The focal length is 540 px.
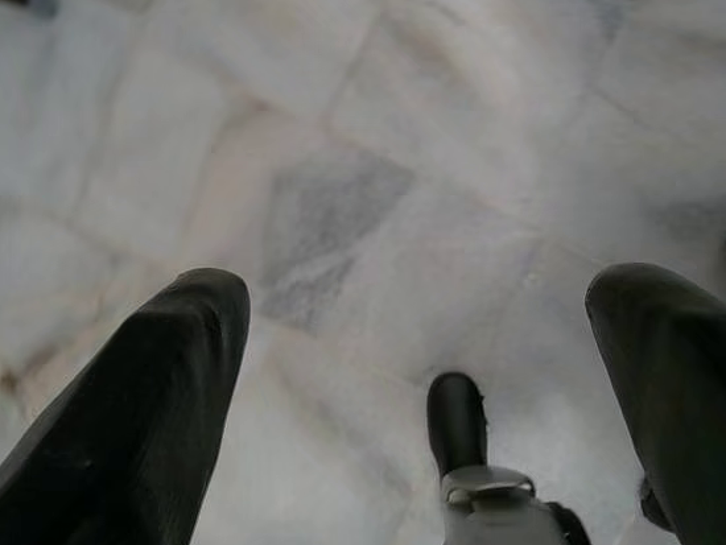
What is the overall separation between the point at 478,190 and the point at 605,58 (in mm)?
228

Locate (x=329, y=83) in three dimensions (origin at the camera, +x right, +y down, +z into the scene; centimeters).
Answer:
(-4.2, -23.9, 67.2)

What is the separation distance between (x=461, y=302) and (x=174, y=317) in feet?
1.970

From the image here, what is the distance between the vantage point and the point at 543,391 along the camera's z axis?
25.47 inches

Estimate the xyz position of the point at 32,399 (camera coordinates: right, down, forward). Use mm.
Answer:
(-432, 166, 720)

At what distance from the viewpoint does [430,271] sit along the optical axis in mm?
663

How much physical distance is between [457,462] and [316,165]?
39.1cm

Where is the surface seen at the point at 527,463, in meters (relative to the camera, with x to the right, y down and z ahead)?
(0.201, 0.234, 0.650)

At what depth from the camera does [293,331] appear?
0.679m

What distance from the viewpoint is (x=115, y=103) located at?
2.334ft

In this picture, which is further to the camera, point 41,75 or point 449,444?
point 41,75

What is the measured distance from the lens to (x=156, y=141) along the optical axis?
27.43 inches

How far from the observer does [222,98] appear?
0.685 m

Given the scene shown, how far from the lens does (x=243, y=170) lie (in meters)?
0.683

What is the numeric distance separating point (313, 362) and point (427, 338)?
0.145m

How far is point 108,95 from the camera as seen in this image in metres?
0.715

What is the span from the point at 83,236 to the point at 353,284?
14.16 inches

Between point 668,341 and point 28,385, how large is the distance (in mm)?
817

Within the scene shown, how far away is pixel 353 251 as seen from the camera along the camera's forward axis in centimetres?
67.1
